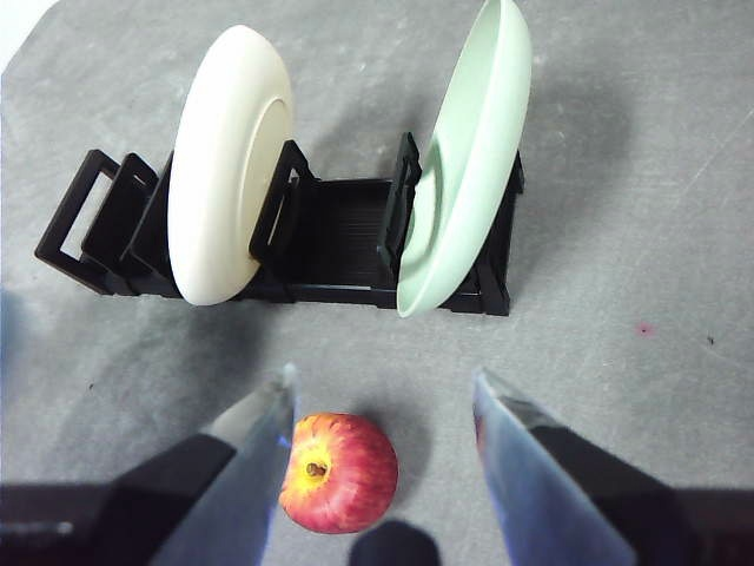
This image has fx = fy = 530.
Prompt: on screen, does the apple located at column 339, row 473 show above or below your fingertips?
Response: The apple located at column 339, row 473 appears below the fingertips in the photo.

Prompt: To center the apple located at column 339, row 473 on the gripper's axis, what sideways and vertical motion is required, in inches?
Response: The gripper should go 1.0 in left and 5.5 in down.

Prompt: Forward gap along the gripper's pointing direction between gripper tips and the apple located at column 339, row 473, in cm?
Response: 12.7 cm forward.

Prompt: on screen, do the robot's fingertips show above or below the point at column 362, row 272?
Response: The robot's fingertips appear below the point at column 362, row 272 in the photo.

